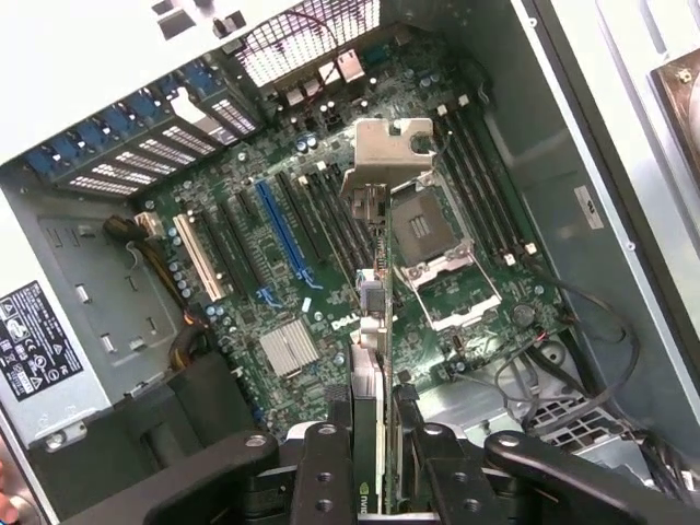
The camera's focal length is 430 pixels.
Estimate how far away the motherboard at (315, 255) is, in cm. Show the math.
True size ≈ 30.9 cm
Endpoints: (202, 309), (505, 166)
Size in pixels = √((505 - 202)² + (309 - 166)²) = 335 px
Depth = focal length · true size / size in pixels = 430 · 30.9 / 335 = 39.7 cm
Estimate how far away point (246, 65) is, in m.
0.312
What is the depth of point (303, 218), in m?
0.394
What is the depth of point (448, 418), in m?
0.416
